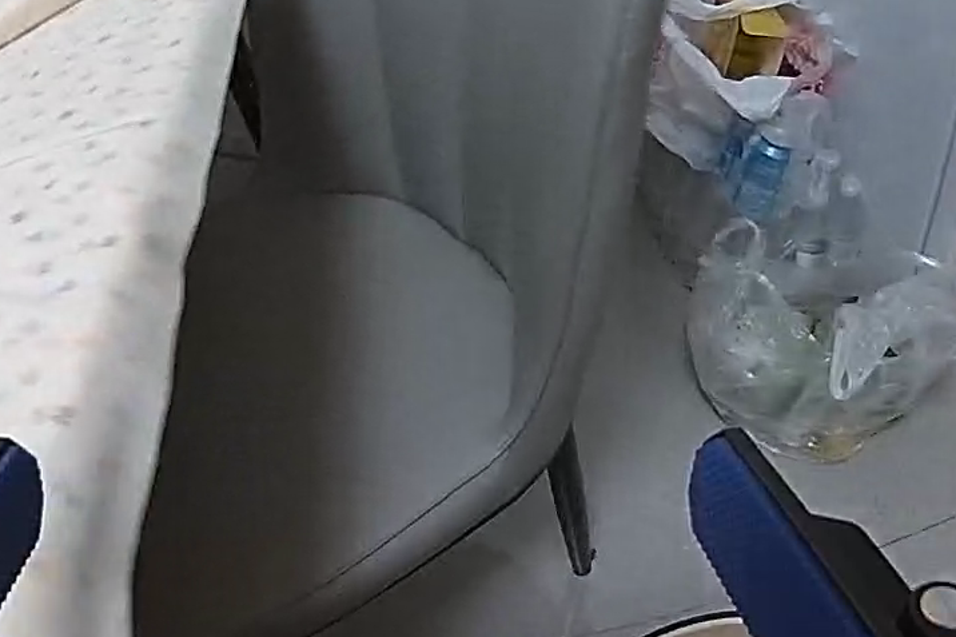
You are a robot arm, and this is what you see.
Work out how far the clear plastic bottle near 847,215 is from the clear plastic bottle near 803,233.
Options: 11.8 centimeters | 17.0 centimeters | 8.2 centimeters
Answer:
8.2 centimeters
